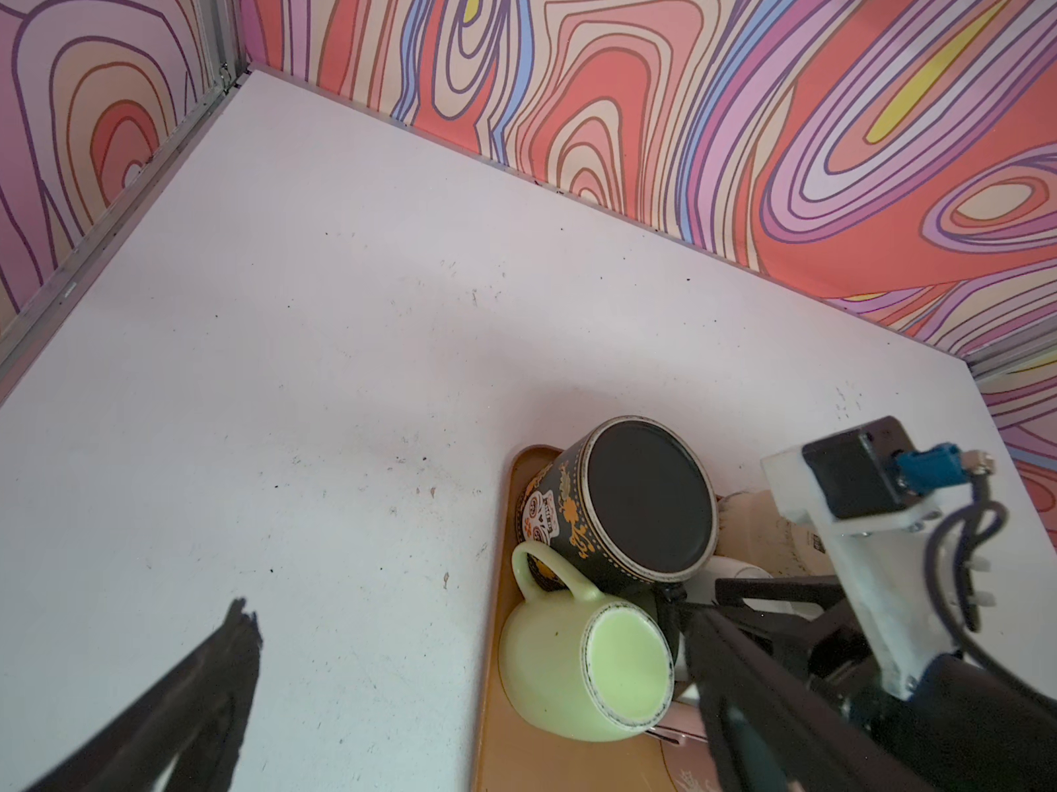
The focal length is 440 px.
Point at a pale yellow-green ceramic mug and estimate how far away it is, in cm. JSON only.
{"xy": [585, 658], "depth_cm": 23.7}
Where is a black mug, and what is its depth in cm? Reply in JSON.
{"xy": [621, 501], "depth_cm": 28.1}
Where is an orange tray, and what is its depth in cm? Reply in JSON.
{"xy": [528, 760], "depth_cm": 29.7}
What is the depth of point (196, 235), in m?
0.401
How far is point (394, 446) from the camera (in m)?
0.368
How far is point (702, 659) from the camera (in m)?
0.090
